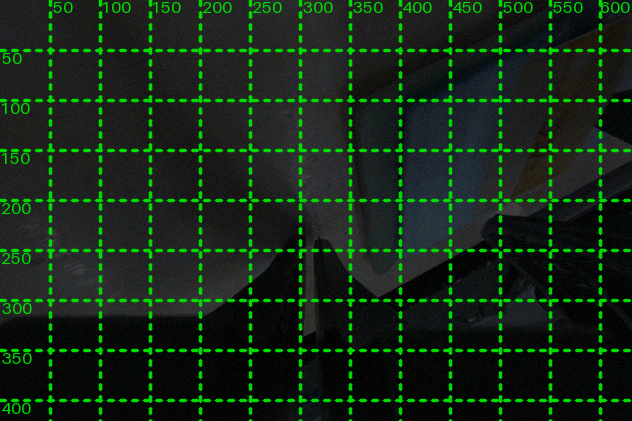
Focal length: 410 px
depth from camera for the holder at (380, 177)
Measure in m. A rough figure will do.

roughly 0.13 metres

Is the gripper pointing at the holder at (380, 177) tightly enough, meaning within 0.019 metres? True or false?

false

